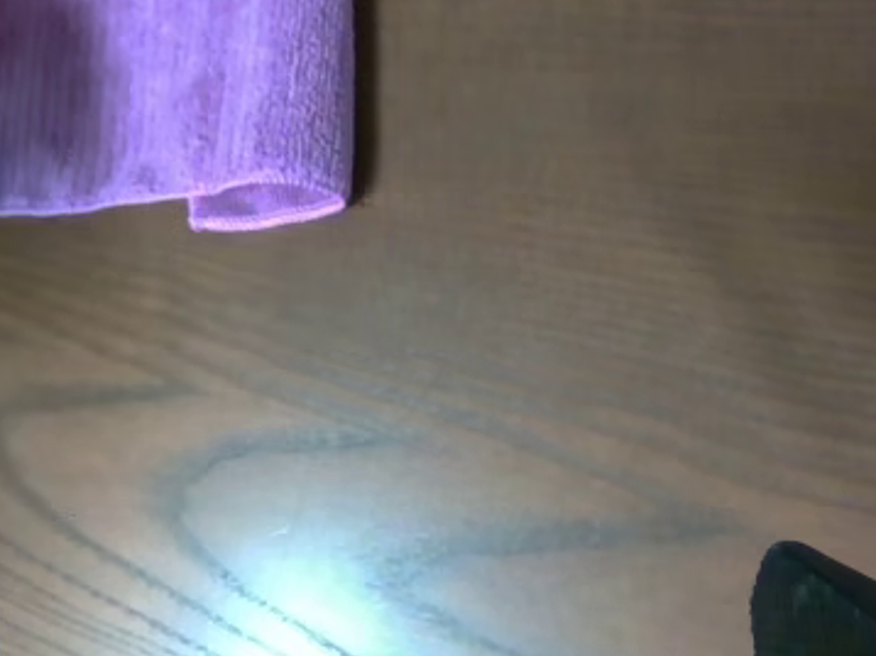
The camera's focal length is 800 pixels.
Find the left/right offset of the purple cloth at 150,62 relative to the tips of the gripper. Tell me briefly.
9.1 centimeters to the left, approximately.
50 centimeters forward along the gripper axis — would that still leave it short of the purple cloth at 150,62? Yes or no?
No.
